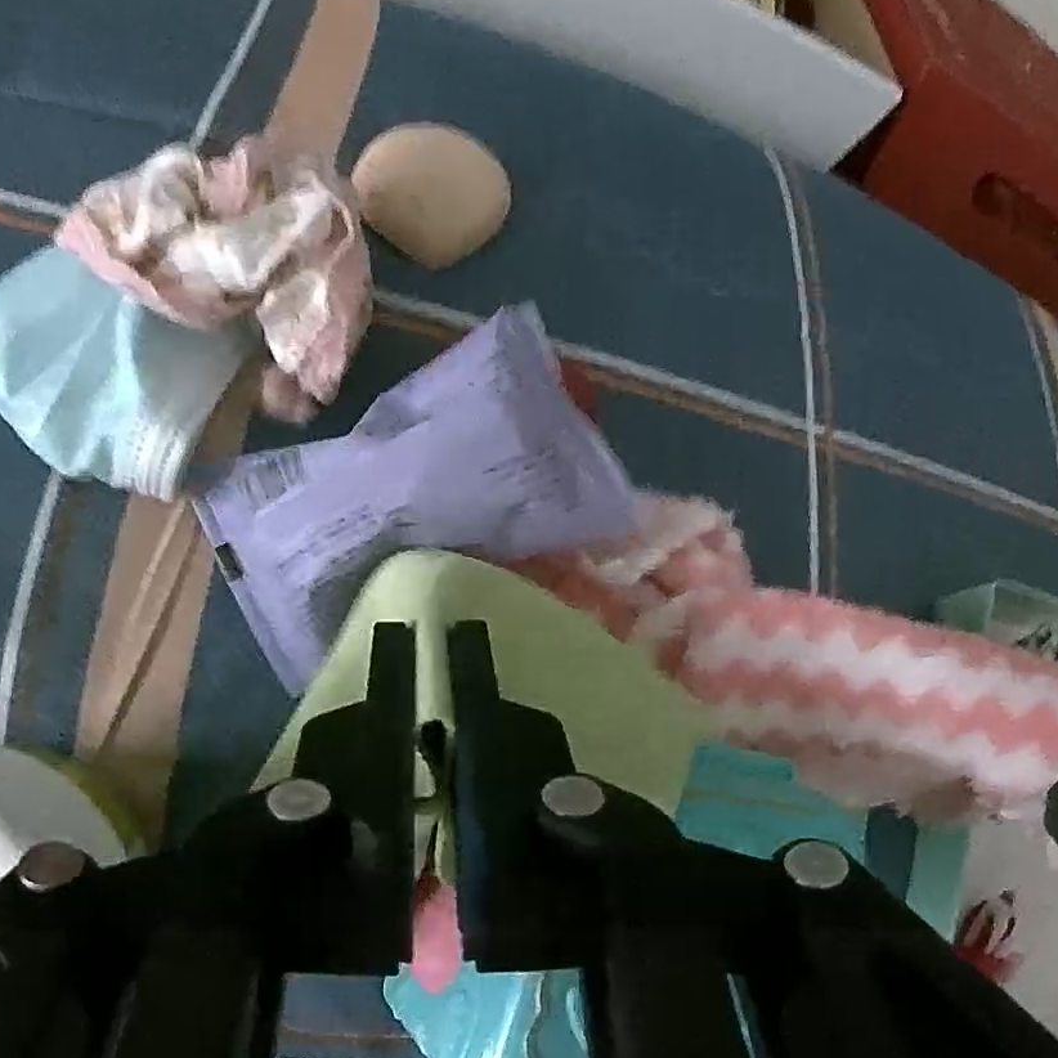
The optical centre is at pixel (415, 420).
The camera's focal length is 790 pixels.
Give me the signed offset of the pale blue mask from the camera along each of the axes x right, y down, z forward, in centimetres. (-8.0, -1.8, 18.1)
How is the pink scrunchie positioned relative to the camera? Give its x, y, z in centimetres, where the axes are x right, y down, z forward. (-4.2, -4.3, 17.2)
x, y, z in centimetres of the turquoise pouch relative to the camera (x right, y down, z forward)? (1.6, 9.9, 10.0)
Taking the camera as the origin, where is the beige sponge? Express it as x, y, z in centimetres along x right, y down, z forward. (0.6, -7.9, 24.0)
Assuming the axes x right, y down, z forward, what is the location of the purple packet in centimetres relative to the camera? (0.1, 0.9, 17.5)
